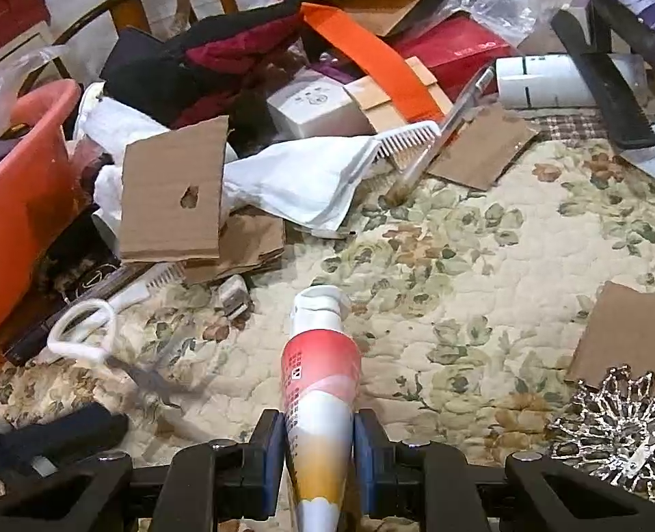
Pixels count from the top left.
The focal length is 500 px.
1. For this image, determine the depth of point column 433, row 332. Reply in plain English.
8.1 inches, roughly.
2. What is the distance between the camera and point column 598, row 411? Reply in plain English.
Point column 598, row 411 sits about 6.0 inches away.
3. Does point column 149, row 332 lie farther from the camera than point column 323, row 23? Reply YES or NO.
NO
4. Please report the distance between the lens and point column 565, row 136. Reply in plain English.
It's 10.8 inches away.
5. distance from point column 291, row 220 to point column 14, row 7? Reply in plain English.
About 64.7 inches, straight-line.
